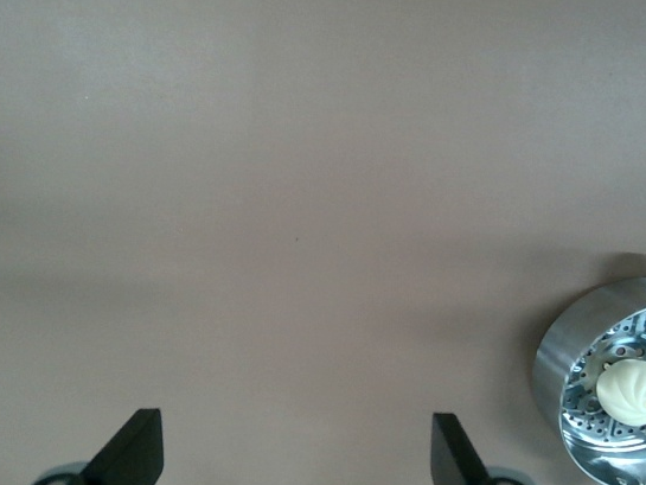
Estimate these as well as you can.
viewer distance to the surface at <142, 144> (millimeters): 515
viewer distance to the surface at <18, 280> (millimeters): 560
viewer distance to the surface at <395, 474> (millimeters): 604
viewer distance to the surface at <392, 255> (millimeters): 533
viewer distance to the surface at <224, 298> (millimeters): 554
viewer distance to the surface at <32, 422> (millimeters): 606
